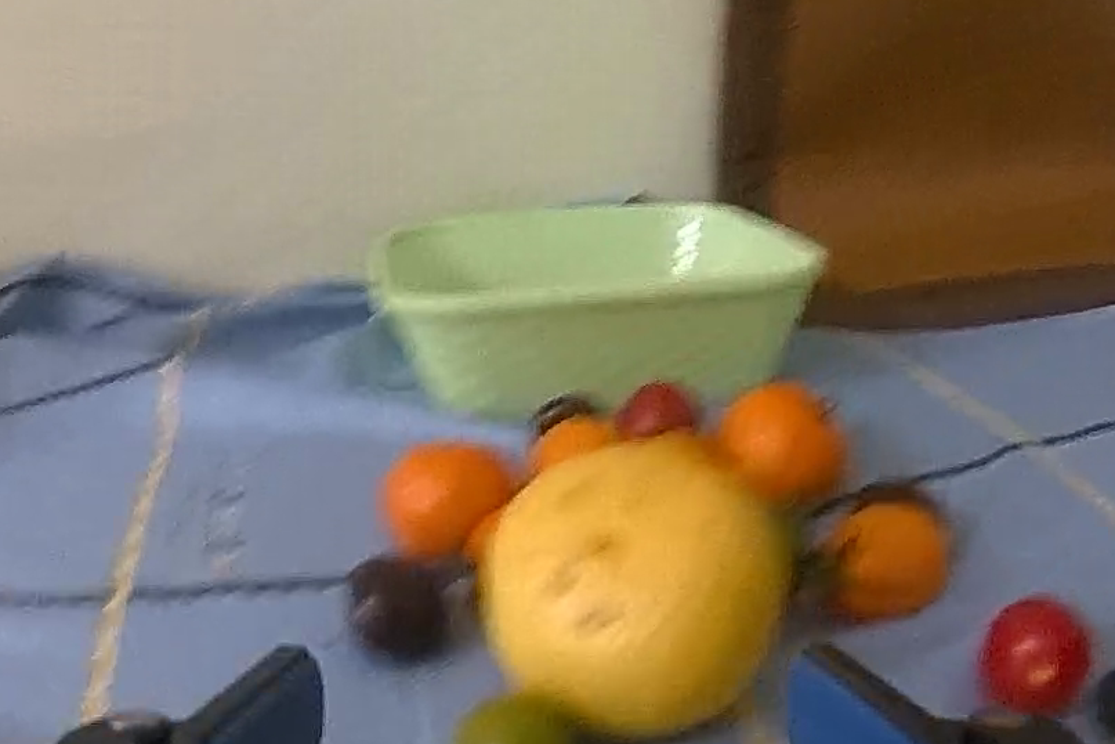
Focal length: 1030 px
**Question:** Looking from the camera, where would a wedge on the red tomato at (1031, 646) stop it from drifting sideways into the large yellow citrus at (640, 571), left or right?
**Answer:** left

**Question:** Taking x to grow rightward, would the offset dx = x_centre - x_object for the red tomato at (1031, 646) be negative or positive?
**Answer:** negative

